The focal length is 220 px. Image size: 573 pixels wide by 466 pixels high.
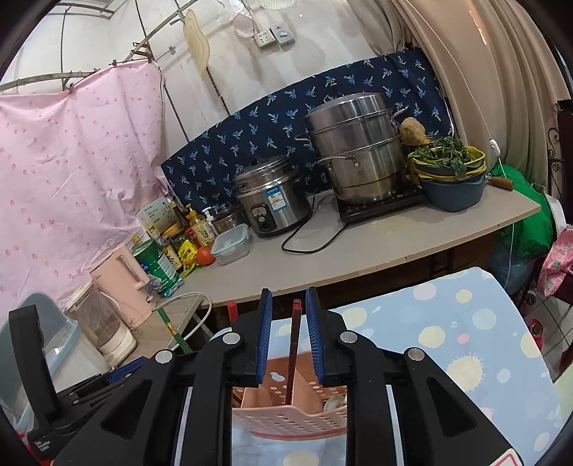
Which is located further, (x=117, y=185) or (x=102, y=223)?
(x=117, y=185)

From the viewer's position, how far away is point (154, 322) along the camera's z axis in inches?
22.13

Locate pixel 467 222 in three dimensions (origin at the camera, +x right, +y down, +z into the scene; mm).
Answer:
(457, -47, 426)

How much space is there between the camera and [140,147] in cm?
85.8

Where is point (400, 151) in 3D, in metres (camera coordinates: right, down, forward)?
(0.342, -0.273, 0.574)

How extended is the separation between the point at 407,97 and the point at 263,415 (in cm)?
107.1

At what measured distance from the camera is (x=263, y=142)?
0.926 m

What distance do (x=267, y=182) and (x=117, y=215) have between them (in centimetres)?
69.3

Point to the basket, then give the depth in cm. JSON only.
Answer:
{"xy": [289, 419], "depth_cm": 18.3}

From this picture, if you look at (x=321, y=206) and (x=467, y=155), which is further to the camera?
(x=321, y=206)

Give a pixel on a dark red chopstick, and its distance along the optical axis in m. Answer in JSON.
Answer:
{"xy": [293, 351], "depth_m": 0.200}

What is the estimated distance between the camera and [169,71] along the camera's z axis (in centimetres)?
85.3

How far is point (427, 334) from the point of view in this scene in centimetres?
29.1

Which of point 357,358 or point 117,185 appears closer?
point 357,358

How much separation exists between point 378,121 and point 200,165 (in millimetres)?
865

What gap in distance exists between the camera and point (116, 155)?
0.746 metres

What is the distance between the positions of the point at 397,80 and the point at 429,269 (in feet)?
2.544

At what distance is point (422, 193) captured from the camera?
571mm

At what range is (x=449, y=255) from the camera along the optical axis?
0.553m
